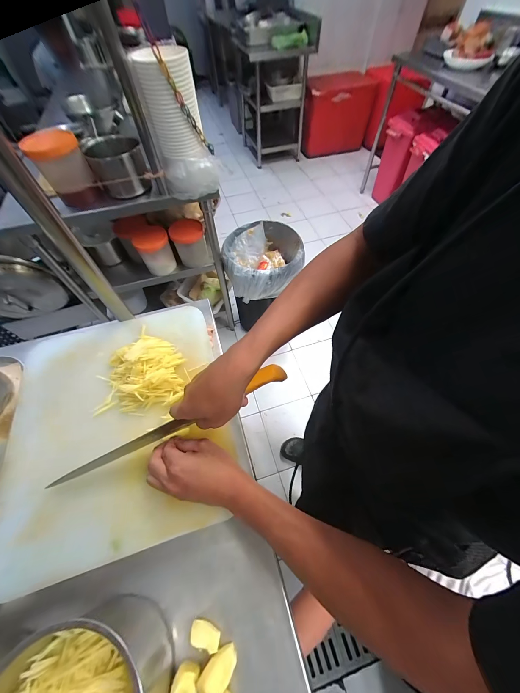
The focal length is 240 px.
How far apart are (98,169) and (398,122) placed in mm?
2252

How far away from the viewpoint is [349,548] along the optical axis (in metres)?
0.26

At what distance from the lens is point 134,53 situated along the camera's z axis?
1.875ft

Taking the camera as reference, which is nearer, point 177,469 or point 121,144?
point 177,469

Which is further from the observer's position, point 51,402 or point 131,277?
point 131,277

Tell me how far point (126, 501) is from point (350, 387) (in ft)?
1.16

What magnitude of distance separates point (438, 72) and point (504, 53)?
0.35m

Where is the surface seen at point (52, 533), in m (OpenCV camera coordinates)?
(-0.274, 0.248, 0.323)

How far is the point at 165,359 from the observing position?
445mm

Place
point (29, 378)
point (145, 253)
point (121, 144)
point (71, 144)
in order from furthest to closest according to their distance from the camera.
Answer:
point (145, 253)
point (121, 144)
point (71, 144)
point (29, 378)

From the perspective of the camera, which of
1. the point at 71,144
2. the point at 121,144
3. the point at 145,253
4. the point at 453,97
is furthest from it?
the point at 453,97

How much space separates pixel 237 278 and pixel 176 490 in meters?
0.89

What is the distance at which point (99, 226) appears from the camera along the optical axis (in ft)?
3.38

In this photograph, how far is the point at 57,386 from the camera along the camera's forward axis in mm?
446

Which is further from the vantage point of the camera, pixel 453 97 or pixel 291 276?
pixel 453 97

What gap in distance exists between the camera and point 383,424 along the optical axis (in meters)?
0.21

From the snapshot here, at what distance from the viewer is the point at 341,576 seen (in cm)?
23.2

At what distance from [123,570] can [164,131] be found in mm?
985

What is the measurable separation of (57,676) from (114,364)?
1.205 ft

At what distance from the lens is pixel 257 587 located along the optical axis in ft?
1.04

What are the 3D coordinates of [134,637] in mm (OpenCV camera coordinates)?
(-138, 321, 270)

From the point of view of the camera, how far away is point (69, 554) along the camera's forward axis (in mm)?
314

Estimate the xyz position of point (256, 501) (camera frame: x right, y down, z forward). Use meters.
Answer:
(-0.004, 0.187, 0.293)
